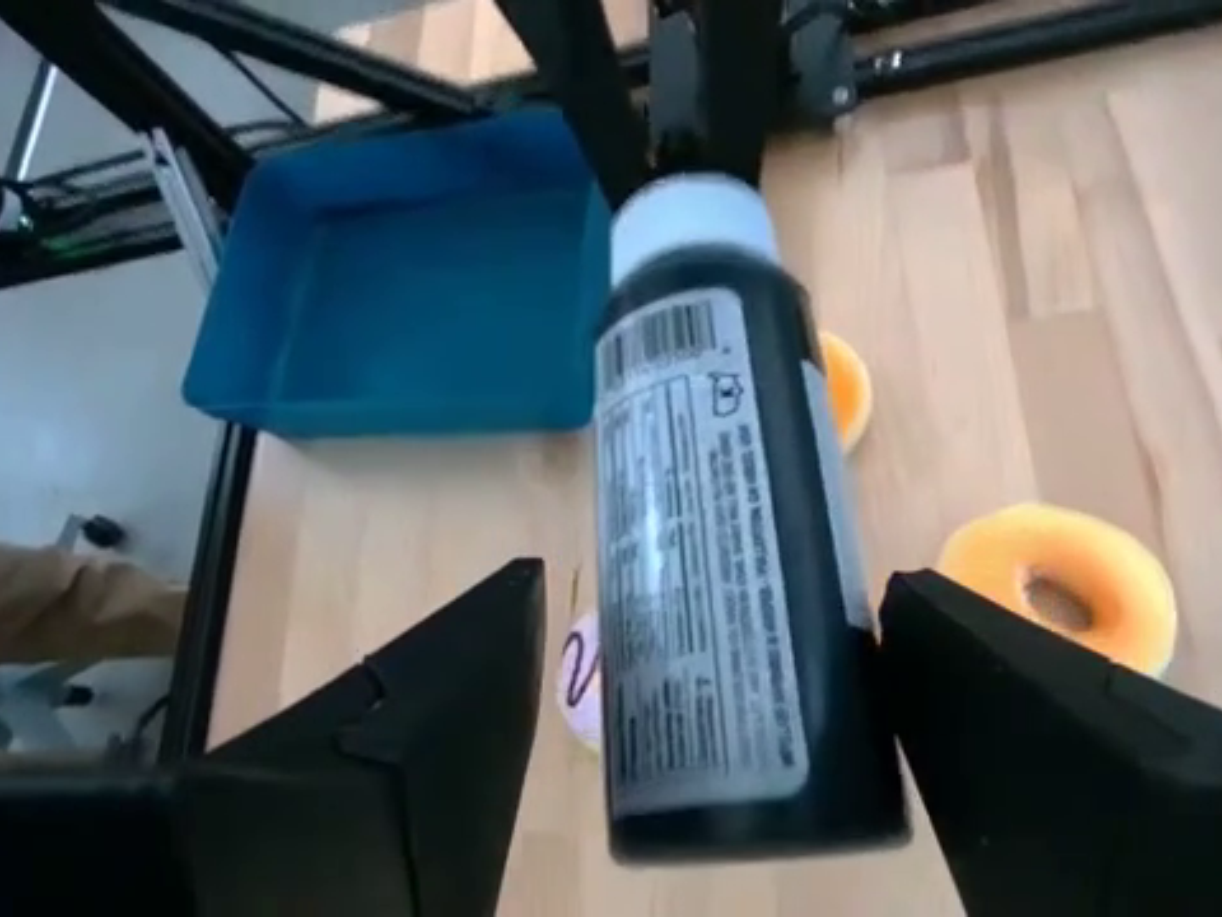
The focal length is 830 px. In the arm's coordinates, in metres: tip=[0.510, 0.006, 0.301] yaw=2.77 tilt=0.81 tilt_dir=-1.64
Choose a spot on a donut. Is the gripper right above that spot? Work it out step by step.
Donut: pixel (1037, 548)
Spot straight below the gripper: (718, 596)
Offset right in the picture: about 0.083 m
Offset up in the picture: about 0.079 m
Picture right, in the arm's axes = (cos(yaw), sin(yaw)) = (cos(2.77), sin(2.77)) = (-0.932, 0.363)
Picture up, in the arm's axes = (-sin(yaw), cos(yaw)) = (-0.363, -0.932)
Move = offset right * picture right + offset up * picture up = 0.083 * (-0.932, 0.363) + 0.079 * (-0.363, -0.932) = (-0.106, -0.043) m
Target = tip + move = (0.510, 0.006) + (-0.106, -0.043) = (0.404, -0.037) m
Length of the move = sqrt((-0.106)^2 + (-0.043)^2) = 0.114 m
Lined up (within 0.02 m)? 0.114 >= 0.02, so no
